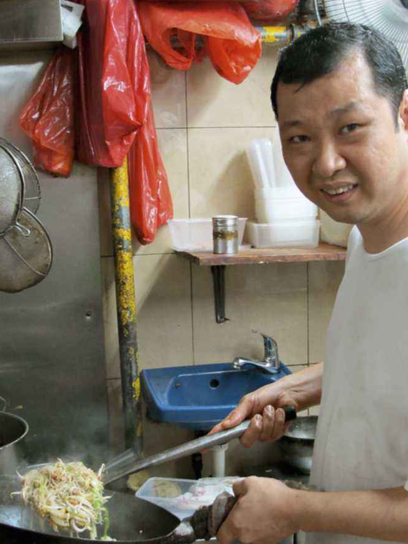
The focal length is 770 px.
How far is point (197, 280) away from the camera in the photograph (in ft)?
10.8

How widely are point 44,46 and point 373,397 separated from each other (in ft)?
6.61

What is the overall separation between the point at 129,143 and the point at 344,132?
1548mm

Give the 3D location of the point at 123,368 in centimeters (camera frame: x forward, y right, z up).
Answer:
(300, -32, -38)

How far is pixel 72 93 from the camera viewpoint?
2.94 m

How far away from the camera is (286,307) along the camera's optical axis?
11.2 feet

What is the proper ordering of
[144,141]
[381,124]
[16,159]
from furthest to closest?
1. [144,141]
2. [16,159]
3. [381,124]

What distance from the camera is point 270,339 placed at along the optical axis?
3164 mm

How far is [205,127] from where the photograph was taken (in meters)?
3.26

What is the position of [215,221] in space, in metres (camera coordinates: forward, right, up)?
(2.97, 0.04, 0.19)

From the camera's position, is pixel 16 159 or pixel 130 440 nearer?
pixel 16 159

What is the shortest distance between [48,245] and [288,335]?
1285mm

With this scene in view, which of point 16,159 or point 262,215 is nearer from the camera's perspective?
point 16,159

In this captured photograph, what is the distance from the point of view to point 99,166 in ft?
9.90

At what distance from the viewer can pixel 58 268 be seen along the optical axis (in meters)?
3.03

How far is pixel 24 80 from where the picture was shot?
2.95m

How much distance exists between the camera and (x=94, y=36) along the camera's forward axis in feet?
9.11

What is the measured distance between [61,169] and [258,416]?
59.0 inches

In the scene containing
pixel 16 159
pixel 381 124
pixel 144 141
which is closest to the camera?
pixel 381 124

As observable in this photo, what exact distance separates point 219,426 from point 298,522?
480mm

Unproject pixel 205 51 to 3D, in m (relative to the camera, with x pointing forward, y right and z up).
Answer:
(3.09, 0.00, 0.87)

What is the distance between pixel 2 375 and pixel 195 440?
156cm
